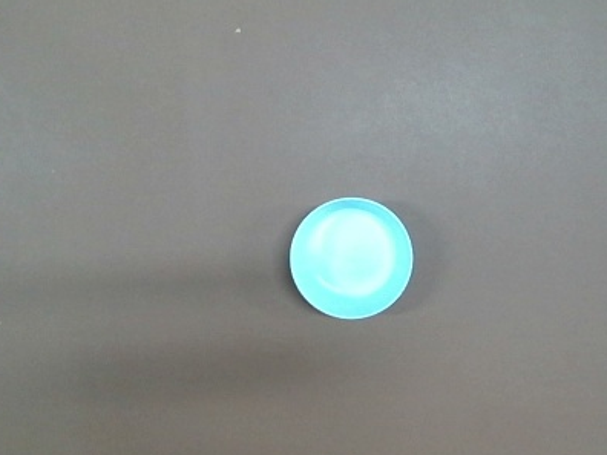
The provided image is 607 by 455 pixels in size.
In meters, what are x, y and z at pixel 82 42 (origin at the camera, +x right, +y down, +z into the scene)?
(-0.215, -0.180, 0.614)

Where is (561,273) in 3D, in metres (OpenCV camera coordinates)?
(0.268, 0.047, 0.594)

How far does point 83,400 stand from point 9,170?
0.826 feet

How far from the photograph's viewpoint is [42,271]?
2.091 ft

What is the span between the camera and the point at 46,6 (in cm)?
61.4

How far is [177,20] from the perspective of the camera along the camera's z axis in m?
0.605

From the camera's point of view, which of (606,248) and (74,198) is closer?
(606,248)

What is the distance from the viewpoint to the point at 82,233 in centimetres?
63.1

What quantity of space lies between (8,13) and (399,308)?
48.4 cm

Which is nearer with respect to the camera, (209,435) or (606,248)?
(606,248)

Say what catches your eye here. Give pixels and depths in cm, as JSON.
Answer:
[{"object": "blue bowl", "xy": [350, 258], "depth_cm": 59.7}]

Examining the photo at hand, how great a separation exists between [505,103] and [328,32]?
7.33 inches

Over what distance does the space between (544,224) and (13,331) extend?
22.41 inches

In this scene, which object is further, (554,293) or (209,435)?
(209,435)

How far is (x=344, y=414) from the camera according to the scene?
0.626 metres

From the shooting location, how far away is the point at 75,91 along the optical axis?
61.9cm

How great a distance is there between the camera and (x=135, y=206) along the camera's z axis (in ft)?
2.047

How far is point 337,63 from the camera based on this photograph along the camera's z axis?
0.595 metres
